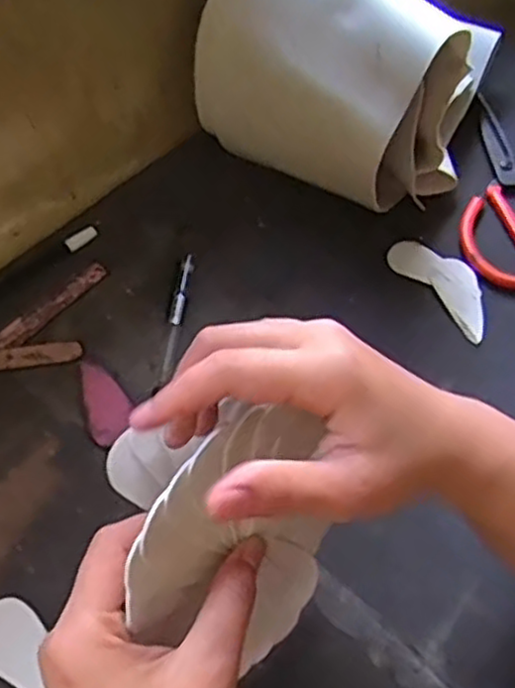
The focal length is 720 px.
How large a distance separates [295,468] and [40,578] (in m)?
0.21

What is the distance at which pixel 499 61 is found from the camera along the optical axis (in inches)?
23.62

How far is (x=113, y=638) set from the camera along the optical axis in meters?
0.26

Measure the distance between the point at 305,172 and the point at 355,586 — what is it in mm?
292

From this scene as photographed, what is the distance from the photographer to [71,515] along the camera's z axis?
413 millimetres

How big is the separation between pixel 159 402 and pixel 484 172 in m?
0.40

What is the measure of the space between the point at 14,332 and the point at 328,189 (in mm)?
240

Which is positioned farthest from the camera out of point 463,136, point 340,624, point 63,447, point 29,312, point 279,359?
point 463,136

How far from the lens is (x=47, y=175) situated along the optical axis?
0.50m

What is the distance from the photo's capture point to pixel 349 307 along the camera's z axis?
495mm

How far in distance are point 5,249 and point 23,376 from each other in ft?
0.33

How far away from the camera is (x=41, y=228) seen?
523 millimetres

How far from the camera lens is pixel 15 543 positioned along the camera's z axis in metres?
0.40

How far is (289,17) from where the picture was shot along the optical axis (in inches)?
17.92

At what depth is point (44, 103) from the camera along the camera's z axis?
0.47m

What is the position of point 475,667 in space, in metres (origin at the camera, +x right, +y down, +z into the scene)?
(0.110, 0.163, 0.357)

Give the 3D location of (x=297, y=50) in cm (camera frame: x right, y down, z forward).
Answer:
(2.6, -18.7, 45.9)

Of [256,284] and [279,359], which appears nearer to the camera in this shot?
[279,359]

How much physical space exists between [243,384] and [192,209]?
0.30 m

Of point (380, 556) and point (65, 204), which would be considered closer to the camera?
point (380, 556)

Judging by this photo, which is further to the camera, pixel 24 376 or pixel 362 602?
pixel 24 376

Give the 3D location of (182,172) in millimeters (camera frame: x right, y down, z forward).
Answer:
(-56, -131, 554)

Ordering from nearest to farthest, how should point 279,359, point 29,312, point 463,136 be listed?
point 279,359, point 29,312, point 463,136
